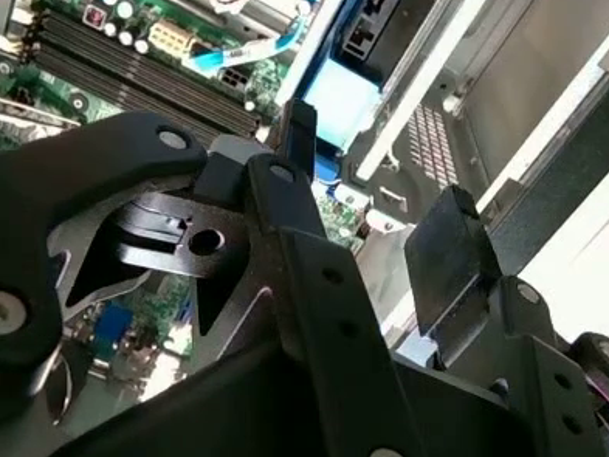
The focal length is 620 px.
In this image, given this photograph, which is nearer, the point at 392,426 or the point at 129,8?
the point at 392,426

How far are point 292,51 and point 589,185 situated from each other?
19.9cm

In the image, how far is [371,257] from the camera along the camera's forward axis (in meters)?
0.376

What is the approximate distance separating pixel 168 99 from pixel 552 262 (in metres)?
0.278

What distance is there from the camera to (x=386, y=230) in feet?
0.750

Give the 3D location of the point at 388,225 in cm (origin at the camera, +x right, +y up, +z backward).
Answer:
(3.1, 0.1, -22.8)

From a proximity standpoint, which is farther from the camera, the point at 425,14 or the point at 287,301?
the point at 425,14

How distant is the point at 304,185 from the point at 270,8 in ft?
0.831

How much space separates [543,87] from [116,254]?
213 mm

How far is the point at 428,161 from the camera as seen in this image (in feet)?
0.923

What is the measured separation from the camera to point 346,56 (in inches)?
7.92

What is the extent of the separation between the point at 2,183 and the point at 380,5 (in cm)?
14.2

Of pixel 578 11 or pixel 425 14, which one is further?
pixel 578 11

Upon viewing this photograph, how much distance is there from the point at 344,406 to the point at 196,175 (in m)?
0.053

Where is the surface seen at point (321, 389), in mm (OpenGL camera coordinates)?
(2, -18, -70)

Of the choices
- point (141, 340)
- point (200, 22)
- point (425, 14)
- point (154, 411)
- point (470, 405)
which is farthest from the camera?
point (141, 340)

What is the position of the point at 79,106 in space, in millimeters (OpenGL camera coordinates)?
(-133, 73, -370)

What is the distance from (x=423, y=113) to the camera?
1.093ft

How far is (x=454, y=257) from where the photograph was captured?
5.32 inches

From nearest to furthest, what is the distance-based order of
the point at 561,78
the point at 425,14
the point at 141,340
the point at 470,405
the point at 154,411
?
the point at 154,411 < the point at 470,405 < the point at 425,14 < the point at 561,78 < the point at 141,340

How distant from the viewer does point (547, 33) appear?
280mm

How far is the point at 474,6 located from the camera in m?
0.186

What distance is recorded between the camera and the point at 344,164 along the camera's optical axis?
0.745 ft
